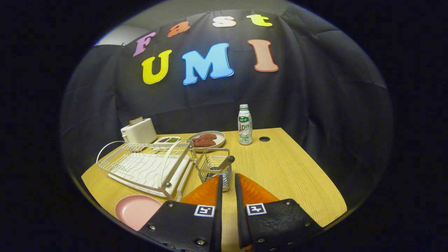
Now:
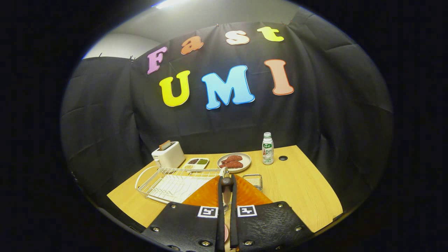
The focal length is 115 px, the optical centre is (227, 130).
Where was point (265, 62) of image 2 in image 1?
[248, 41]
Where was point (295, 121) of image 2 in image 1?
[279, 101]
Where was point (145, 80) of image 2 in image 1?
[130, 62]
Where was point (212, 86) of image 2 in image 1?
[191, 63]
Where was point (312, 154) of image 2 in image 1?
[300, 139]
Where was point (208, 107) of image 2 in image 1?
[184, 82]
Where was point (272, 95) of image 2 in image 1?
[254, 72]
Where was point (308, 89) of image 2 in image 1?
[294, 69]
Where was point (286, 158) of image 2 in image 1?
[268, 139]
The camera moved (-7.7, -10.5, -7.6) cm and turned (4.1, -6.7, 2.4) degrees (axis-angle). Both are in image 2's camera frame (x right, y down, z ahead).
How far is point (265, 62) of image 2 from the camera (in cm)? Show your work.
Match in image 1: (248, 41)
Lens distortion: too large to triangulate
Depth by eye ≈ 59.5 cm
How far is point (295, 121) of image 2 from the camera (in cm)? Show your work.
Match in image 1: (279, 101)
Lens distortion: too large to triangulate
Depth by eye ≈ 66.4 cm
